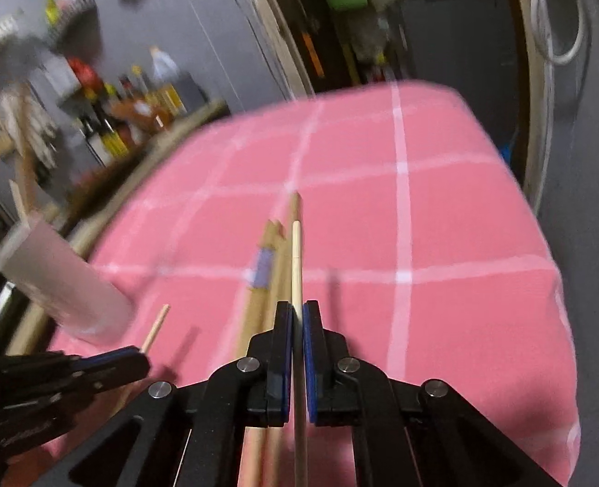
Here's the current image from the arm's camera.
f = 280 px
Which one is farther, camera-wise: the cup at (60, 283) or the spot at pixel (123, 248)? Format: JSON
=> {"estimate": "spot at pixel (123, 248)"}
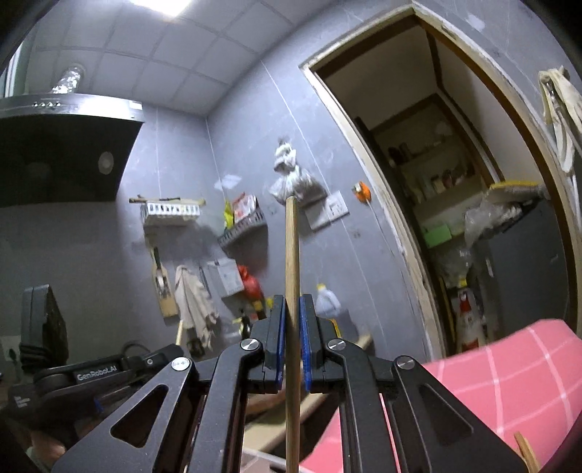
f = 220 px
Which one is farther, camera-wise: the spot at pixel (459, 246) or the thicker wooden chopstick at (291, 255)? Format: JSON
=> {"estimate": "spot at pixel (459, 246)"}
